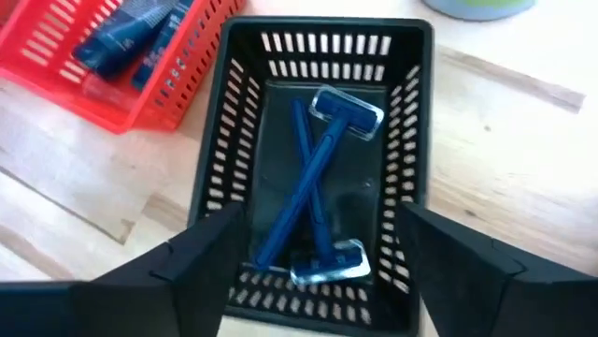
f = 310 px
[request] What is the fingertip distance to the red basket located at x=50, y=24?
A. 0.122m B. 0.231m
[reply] B
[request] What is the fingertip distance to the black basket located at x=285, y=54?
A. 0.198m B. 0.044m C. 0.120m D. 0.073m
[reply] C
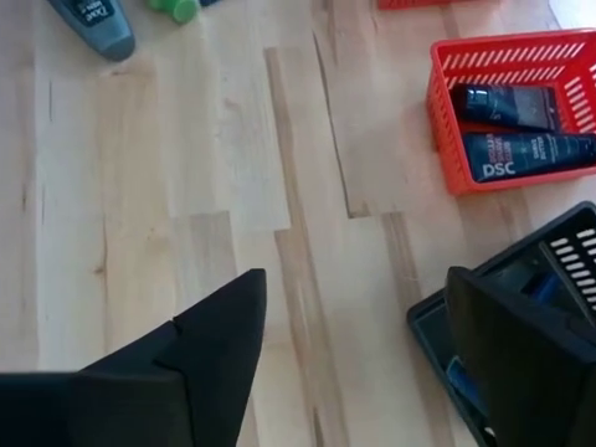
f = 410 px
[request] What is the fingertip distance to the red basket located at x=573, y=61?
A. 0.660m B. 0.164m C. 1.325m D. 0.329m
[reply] D
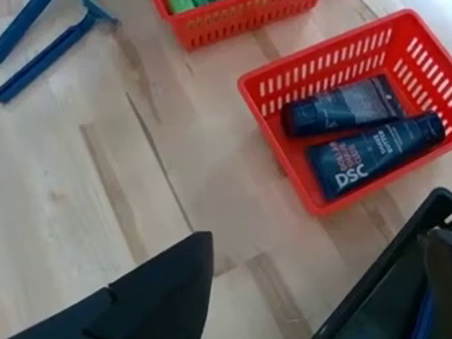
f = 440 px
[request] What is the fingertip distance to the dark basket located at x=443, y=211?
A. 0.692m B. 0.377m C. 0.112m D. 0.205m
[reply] D
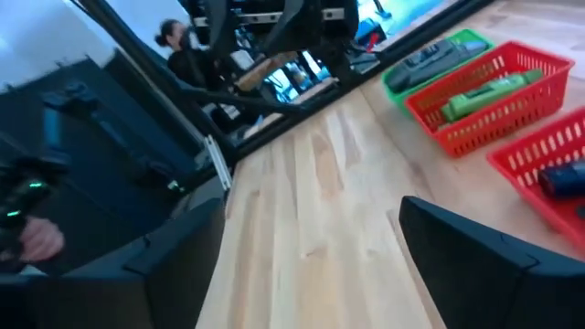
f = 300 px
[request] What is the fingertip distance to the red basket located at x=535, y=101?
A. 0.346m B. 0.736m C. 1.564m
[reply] A
